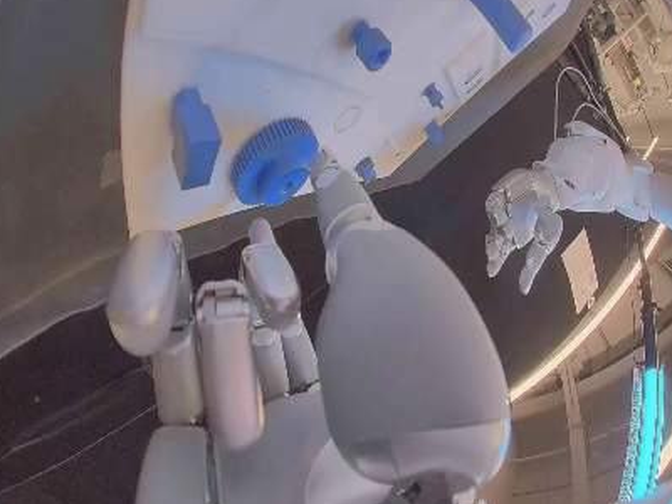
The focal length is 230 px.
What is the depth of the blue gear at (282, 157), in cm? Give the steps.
Real size ≈ 5.2 cm
Edge pixels: (236, 192), (313, 135)
Size in the image = √((313 − 236)² + (192 − 135)²) = 96 px
Distance from the camera = focal length × real size ÷ size in the image = 230 × 5.2 ÷ 96 = 12.5 cm
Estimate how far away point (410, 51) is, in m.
0.11
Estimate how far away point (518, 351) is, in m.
0.86
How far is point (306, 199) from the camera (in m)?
0.25
